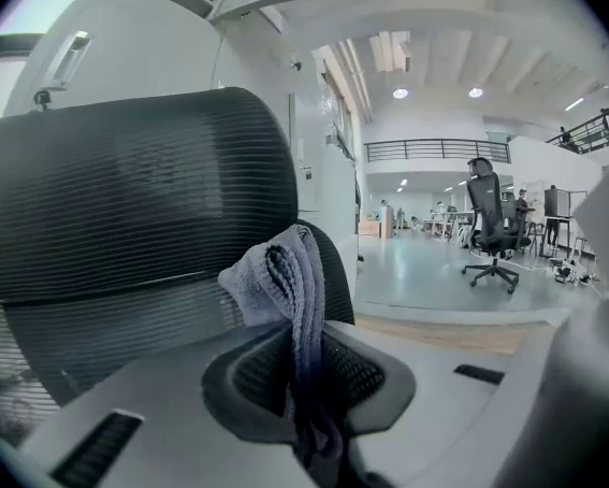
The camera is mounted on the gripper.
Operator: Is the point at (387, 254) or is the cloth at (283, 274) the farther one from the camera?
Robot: The point at (387, 254).
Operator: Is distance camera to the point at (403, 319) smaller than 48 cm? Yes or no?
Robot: No.
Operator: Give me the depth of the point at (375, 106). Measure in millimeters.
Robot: 5015 mm.
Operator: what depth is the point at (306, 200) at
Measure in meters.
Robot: 0.599 m.
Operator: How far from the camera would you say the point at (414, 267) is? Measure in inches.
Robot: 74.4 in.
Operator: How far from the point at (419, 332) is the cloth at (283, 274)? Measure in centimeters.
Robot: 128.1 cm.
